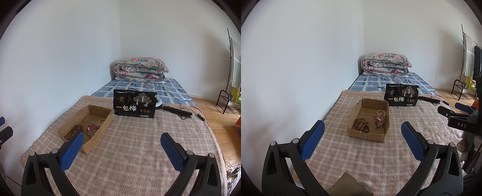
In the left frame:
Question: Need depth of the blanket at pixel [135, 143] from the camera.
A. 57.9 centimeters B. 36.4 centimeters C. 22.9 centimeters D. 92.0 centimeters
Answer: B.

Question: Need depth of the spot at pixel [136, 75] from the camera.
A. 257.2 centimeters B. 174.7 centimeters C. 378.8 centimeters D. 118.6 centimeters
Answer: D.

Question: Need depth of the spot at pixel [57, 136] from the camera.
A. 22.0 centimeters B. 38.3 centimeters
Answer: B.

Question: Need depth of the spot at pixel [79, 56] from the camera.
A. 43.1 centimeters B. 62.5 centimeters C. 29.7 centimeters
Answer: B.

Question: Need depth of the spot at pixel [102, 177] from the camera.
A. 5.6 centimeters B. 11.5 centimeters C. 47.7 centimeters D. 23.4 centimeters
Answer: D.

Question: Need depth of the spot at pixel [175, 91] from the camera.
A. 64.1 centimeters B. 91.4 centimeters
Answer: B.

